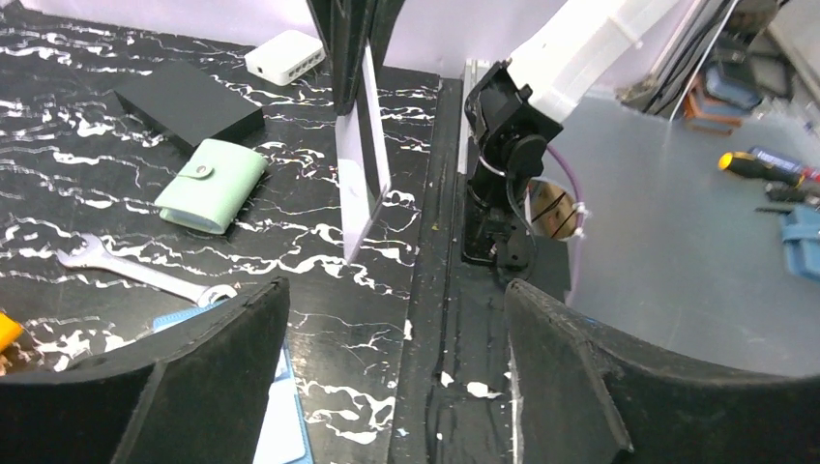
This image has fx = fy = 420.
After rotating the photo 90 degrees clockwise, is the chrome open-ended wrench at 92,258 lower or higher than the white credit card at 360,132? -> higher
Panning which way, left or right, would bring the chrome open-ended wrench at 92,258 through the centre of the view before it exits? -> left
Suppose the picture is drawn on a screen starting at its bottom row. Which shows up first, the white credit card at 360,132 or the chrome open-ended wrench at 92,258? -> the chrome open-ended wrench
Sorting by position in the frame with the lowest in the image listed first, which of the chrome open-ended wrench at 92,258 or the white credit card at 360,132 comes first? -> the chrome open-ended wrench
